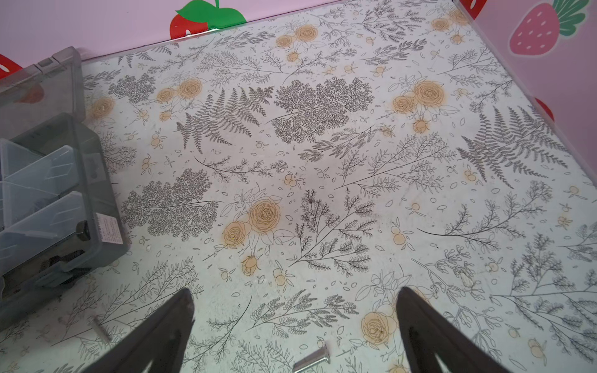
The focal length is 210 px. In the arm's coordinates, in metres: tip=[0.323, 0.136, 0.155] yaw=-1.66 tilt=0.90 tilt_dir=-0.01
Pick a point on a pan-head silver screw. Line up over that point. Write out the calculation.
Pan-head silver screw: at (311, 358)
Where the gripper would land: (308, 292)
Gap right in the picture ≈ 0.003 m
Gap up in the picture ≈ -0.054 m
Picture right, in the arm's axes = (cos(yaw), sin(yaw)) = (cos(-1.66), sin(-1.66)) = (-0.089, -0.996)
Picture up, in the arm's axes = (-sin(yaw), cos(yaw)) = (0.996, -0.089)
Move = gap right × picture right + gap up × picture up = 0.003 × (-0.089, -0.996) + (-0.054) × (0.996, -0.089) = (-0.054, 0.002) m
Target = tip + move = (0.323, 0.136) + (-0.054, 0.002) = (0.269, 0.138) m
Length of the move = √((-0.054)² + 0.002²) = 0.054 m
Lined up to begin with (within 0.02 m)? 0.054 ≥ 0.02, so no
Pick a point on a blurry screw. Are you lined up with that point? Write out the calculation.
Blurry screw: at (100, 330)
Where the gripper would land: (308, 292)
Gap right in the picture ≈ -0.229 m
Gap up in the picture ≈ -0.038 m
Picture right, in the arm's axes = (cos(yaw), sin(yaw)) = (cos(-1.66), sin(-1.66)) = (-0.089, -0.996)
Picture up, in the arm's axes = (-sin(yaw), cos(yaw)) = (0.996, -0.089)
Move = gap right × picture right + gap up × picture up = -0.229 × (-0.089, -0.996) + (-0.038) × (0.996, -0.089) = (-0.017, 0.231) m
Target = tip + move = (0.323, 0.136) + (-0.017, 0.231) = (0.306, 0.367) m
Length of the move = √((-0.017)² + 0.231²) = 0.232 m
Lined up (within 0.02 m)? 0.232 ≥ 0.02, so no
